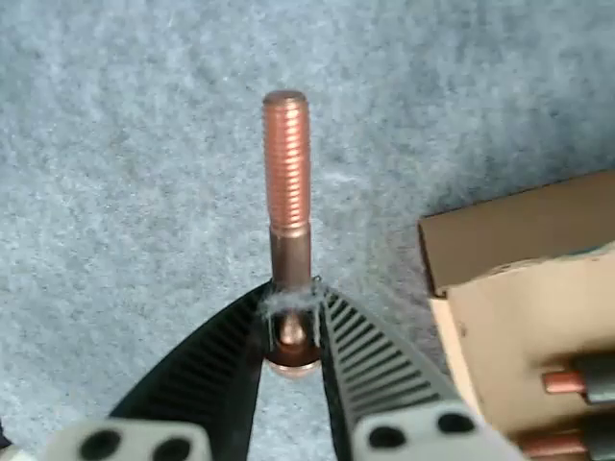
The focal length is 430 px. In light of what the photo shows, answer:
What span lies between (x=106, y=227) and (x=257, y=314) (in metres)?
0.119

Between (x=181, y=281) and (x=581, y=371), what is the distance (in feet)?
0.587

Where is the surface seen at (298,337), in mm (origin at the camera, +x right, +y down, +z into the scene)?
(-3, 29, 119)

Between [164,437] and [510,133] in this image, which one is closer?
[164,437]

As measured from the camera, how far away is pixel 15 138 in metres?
0.190

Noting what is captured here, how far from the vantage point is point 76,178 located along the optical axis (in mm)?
194

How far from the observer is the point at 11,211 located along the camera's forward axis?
0.206 m

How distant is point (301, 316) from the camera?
11.8cm

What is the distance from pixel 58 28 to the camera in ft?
0.554

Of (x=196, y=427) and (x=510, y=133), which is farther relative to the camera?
(x=510, y=133)

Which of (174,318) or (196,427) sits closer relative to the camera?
(196,427)

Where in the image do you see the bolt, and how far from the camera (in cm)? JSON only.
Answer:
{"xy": [289, 192], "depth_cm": 10.1}

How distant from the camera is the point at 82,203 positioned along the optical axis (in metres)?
0.198

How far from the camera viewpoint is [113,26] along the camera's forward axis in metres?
0.166

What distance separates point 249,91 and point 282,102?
0.274 ft

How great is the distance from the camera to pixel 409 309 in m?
0.193

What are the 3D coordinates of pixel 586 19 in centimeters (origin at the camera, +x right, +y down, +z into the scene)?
(9.1, -6.9, 14.2)

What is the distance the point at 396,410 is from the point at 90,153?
6.58 inches
